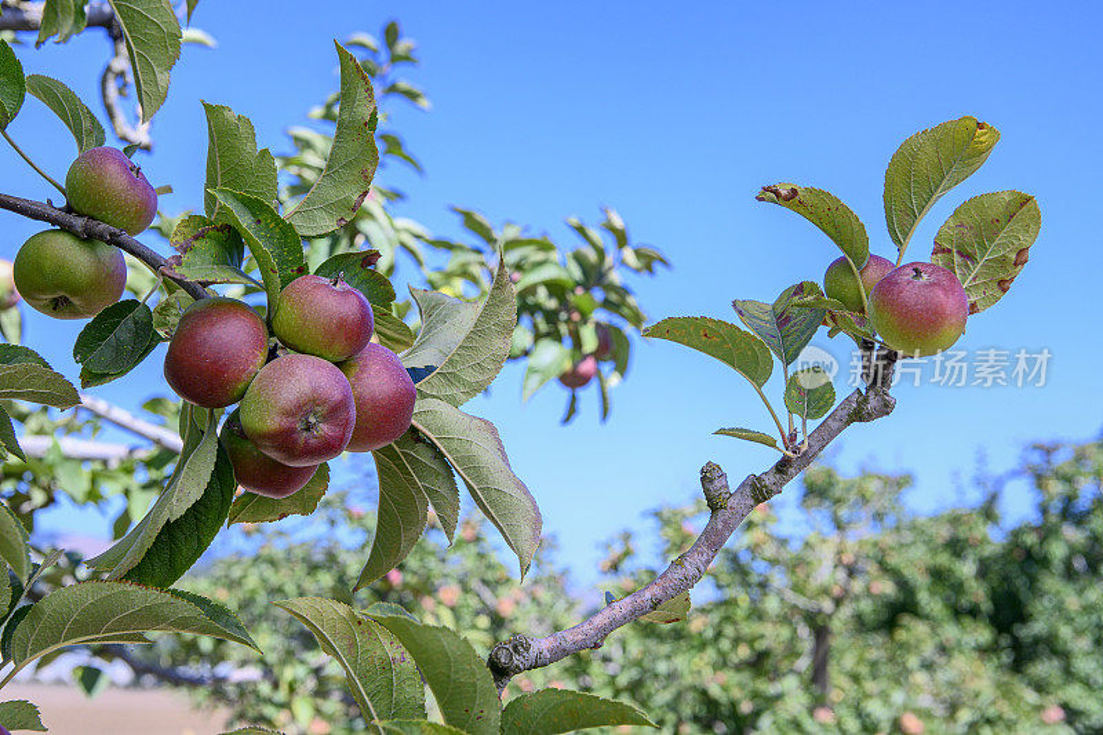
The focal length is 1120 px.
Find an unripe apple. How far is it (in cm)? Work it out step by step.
Location: (299, 410)
Opposite edges: (246, 393), (353, 426)
Apparent span = √((353 − 246)² + (426 − 393)²) = 112 px
Physical span ≈ 5.7 cm
Distance = focal length × physical span / apparent span = 1120 × 5.7 / 112 = 57.0 cm
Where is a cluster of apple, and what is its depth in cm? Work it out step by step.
Location: (903, 302)
Opposite edges: (826, 273), (964, 326)
Apparent span = √((964 − 826)² + (326 − 273)²) = 148 px
Physical span ≈ 8.7 cm
Distance = focal length × physical span / apparent span = 1120 × 8.7 / 148 = 65.8 cm
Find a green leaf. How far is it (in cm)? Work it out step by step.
Location: (110, 618)
Opposite edges: (19, 623), (251, 640)
Apparent span = √((251 − 19)² + (640 − 623)²) = 233 px
Physical span ≈ 11.6 cm
Distance = focal length × physical span / apparent span = 1120 × 11.6 / 233 = 55.8 cm
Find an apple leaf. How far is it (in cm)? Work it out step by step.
Location: (343, 157)
Opposite edges: (324, 233), (363, 68)
Apparent span = √((363 − 324)² + (233 − 68)²) = 170 px
Physical span ≈ 10.3 cm
Distance = focal length × physical span / apparent span = 1120 × 10.3 / 170 = 67.9 cm
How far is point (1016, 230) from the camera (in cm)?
69.5
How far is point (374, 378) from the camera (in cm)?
60.6
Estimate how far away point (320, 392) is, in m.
0.566
